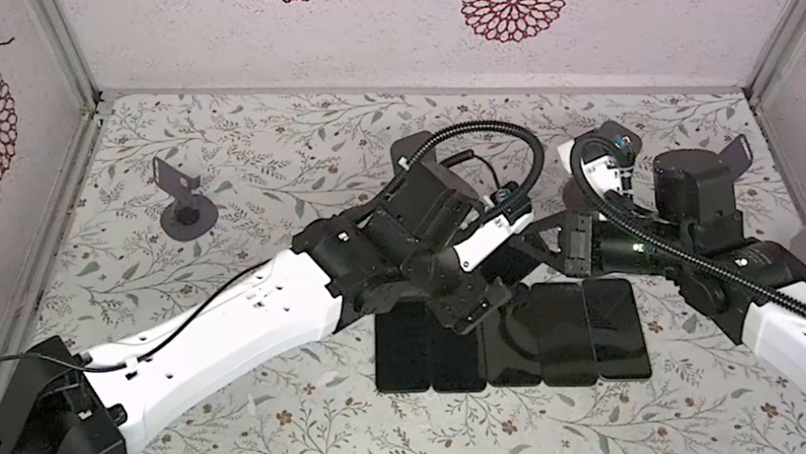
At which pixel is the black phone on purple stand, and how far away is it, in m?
(403, 351), 0.925 m
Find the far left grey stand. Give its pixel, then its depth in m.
(191, 215), 1.064 m
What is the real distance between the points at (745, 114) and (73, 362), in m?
1.141
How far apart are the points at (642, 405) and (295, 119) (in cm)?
68.9
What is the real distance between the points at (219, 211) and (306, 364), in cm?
28.5
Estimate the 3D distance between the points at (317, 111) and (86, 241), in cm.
42.0
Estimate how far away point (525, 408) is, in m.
0.888
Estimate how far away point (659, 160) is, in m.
0.643
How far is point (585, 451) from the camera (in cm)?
85.6
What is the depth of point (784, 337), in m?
0.534
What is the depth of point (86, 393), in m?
0.462
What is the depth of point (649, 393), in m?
0.902
